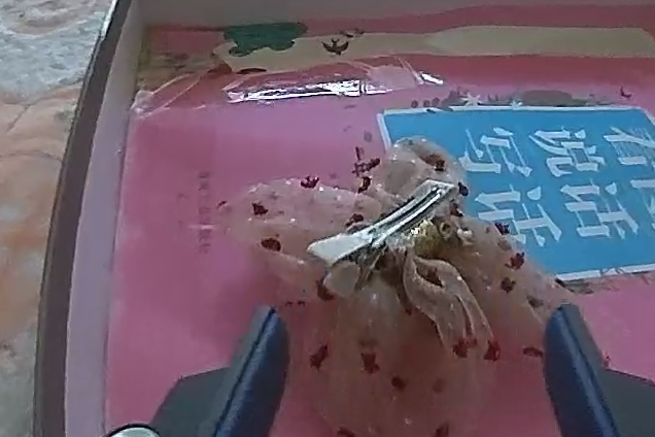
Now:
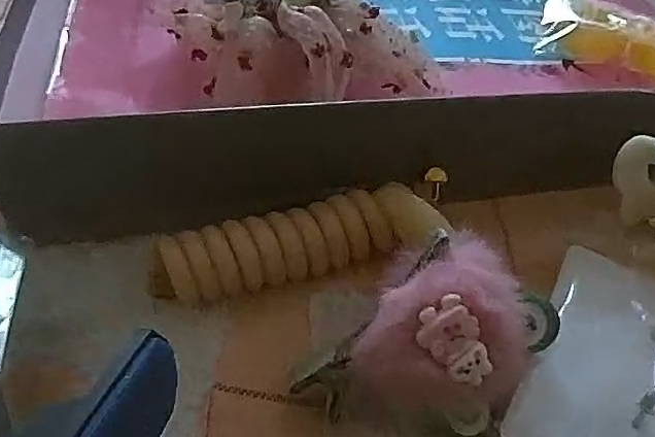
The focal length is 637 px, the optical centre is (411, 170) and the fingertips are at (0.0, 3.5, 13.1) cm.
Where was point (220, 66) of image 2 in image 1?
[333, 337]
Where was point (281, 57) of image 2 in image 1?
[413, 339]
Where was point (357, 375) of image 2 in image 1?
out of view
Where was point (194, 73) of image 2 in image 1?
[294, 326]
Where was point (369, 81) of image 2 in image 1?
[510, 351]
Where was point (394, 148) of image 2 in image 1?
out of view
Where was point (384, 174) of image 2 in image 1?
out of view
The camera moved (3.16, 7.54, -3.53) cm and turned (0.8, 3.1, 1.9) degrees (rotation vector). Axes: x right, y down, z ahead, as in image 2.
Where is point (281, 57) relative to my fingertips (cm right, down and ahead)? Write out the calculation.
Same point in image 1: (413, 339)
Lens distortion: small
With the camera's turn undone = (413, 339) rotated by (-0.8, -3.1, -1.9) degrees = (384, 349)
Shift in y = 349 - 57 = 292 px
Pixels from centre = 349 - 170 = 179 px
Depth = (focal length · move down - pixels from centre · move ahead) / shift = (637 · 7.54 - 179 · (-3.53)) / 292 = (4802.98 - (-631.87)) / 292 = 5434.85 / 292 = 18.6 cm
Right of the camera = (x - centre x) · depth / focal length = (281 - 411) · 18.6 / 637 = -3.8 cm
Down from the camera = (y - centre y) · depth / focal length = (57 - 170) · 18.6 / 637 = -3.3 cm
Offset = (right, down, depth) - fingertips = (-3.8, -3.3, 18.6) - (0.0, 3.5, 13.1) = (-3.8, -6.8, 5.5) cm
Between the fingers? no
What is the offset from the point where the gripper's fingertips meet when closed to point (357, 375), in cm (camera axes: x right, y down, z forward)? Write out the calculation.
Same point in image 1: out of view, so can't triangulate
Depth by eye ≈ 12.2 cm
Right of the camera ≈ -1.1 cm
Down from the camera ≈ 4.1 cm
Offset = (right, down, depth) - fingertips = (-1.1, 4.1, 12.2) - (0.0, 3.5, 13.1) = (-1.1, 0.6, -0.9) cm
Between the fingers? yes
